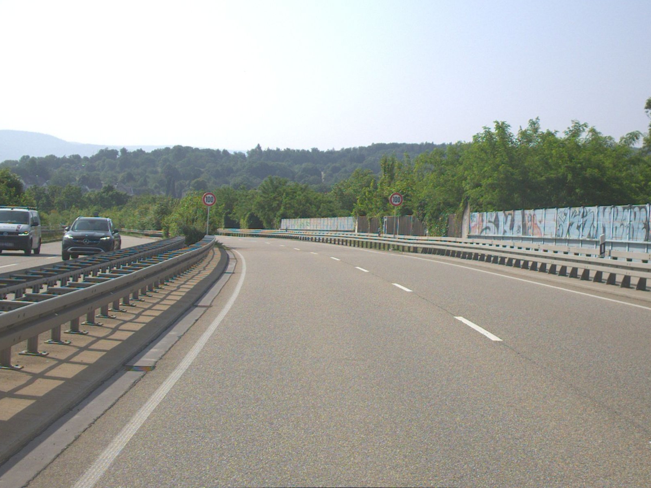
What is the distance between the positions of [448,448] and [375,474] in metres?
1.10

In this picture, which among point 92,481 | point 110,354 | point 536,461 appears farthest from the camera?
point 110,354

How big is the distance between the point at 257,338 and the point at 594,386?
19.4ft

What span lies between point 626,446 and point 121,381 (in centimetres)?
528

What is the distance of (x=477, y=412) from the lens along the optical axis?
11175 mm

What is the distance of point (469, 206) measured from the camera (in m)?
76.0

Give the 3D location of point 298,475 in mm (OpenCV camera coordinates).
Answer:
(-166, 1386, 8409)

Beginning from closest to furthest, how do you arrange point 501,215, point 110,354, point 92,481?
1. point 92,481
2. point 110,354
3. point 501,215

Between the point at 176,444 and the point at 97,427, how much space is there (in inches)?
38.4

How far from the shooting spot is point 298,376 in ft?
44.9

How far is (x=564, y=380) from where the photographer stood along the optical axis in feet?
44.2

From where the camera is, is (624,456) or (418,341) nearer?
(624,456)

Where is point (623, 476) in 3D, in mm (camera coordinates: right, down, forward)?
(1810, 1405, 8448)

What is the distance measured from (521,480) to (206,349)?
27.3 feet

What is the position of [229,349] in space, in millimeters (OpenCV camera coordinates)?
(-1121, 1224, 16259)

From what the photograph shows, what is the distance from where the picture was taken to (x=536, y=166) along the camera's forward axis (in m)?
64.2

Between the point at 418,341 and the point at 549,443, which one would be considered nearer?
the point at 549,443

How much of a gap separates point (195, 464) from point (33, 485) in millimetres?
1151

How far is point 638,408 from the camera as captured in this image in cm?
1149

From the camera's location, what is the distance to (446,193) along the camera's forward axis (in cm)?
7967

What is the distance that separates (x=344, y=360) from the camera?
49.7 feet

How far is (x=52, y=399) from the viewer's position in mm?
11170

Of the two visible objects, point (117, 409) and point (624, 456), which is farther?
point (117, 409)
